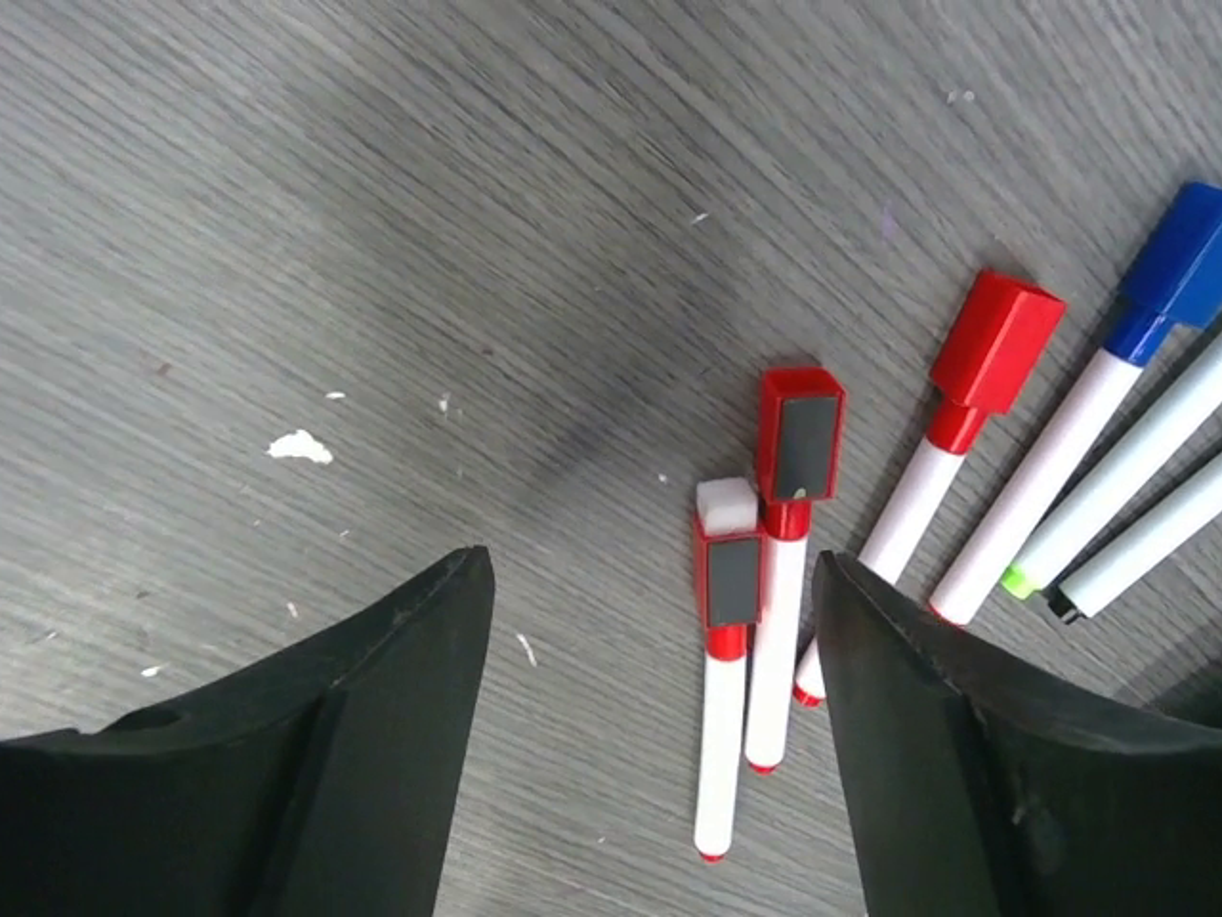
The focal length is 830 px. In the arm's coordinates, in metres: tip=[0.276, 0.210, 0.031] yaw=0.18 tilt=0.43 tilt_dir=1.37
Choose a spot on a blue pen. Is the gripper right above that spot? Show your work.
Blue pen: at (1217, 228)
Where the gripper would land: (631, 511)
Gap right in the picture: about 0.103 m
Gap up in the picture: about 0.057 m
Picture right, in the arm's axes = (cos(yaw), sin(yaw)) = (cos(0.18), sin(0.18)) = (0.984, 0.179)
Picture up, in the arm's axes = (-sin(yaw), cos(yaw)) = (-0.179, 0.984)
Move = gap right * picture right + gap up * picture up = 0.103 * (0.984, 0.179) + 0.057 * (-0.179, 0.984) = (0.091, 0.075) m
Target = tip + move = (0.276, 0.210) + (0.091, 0.075) = (0.367, 0.285) m
Distance to move = sqrt(0.091^2 + 0.075^2) = 0.118 m
Lined up (within 0.02 m)? 0.118 >= 0.02, so no
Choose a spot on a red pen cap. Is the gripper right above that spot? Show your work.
Red pen cap: at (1009, 319)
Where the gripper would land: (631, 511)
Gap right in the picture: about 0.067 m
Gap up in the picture: about 0.042 m
Picture right, in the arm's axes = (cos(yaw), sin(yaw)) = (cos(0.18), sin(0.18)) = (0.984, 0.179)
Picture up, in the arm's axes = (-sin(yaw), cos(yaw)) = (-0.179, 0.984)
Move = gap right * picture right + gap up * picture up = 0.067 * (0.984, 0.179) + 0.042 * (-0.179, 0.984) = (0.058, 0.053) m
Target = tip + move = (0.276, 0.210) + (0.058, 0.053) = (0.334, 0.263) m
Distance to move = sqrt(0.058^2 + 0.053^2) = 0.079 m
Lined up (within 0.02 m)? 0.079 >= 0.02, so no
